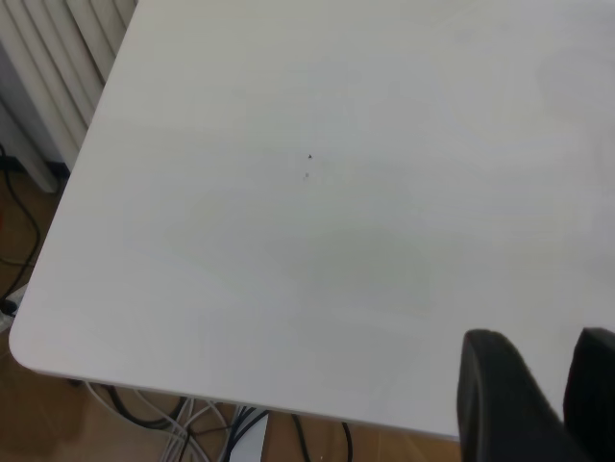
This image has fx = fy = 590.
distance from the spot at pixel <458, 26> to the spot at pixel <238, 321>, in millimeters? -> 391 mm.
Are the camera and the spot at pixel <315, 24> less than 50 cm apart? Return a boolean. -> False
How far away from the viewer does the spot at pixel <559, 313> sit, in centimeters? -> 49.2 cm.
